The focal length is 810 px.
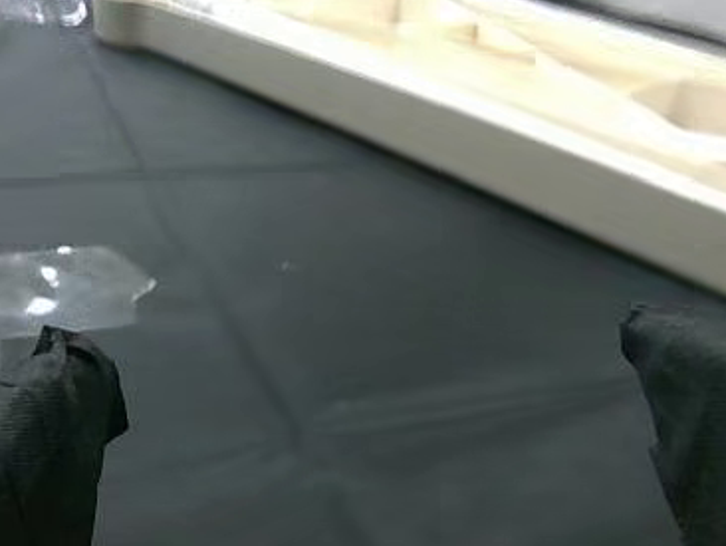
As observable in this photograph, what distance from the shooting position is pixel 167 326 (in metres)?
0.290

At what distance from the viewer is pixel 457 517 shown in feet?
0.728

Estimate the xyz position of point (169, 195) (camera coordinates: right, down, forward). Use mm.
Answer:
(-93, -37, 389)

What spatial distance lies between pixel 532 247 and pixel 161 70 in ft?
1.011

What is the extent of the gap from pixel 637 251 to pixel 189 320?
21.2cm

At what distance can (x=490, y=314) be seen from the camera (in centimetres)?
32.4

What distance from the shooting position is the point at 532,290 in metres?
0.345

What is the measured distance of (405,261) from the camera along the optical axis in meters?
0.356

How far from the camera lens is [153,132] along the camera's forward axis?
46.0 cm

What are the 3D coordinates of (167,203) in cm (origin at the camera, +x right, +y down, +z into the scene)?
(-9.1, -3.3, 38.0)

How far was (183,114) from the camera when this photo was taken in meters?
0.488

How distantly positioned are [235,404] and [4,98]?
0.322 m

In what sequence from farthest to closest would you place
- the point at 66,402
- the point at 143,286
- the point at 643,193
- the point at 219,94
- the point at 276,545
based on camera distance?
1. the point at 219,94
2. the point at 643,193
3. the point at 143,286
4. the point at 276,545
5. the point at 66,402

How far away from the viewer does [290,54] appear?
487 millimetres

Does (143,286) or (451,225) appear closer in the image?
(143,286)

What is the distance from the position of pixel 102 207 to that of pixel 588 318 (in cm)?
22.0

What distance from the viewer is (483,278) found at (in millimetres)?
351

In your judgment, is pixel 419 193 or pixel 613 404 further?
pixel 419 193

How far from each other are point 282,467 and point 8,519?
16.4 cm

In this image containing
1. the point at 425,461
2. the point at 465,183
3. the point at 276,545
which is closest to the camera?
the point at 276,545

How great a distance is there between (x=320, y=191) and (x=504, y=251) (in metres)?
0.098

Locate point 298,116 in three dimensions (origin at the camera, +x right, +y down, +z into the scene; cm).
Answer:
(-3.9, -9.8, 50.8)

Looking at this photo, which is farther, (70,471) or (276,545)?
(276,545)
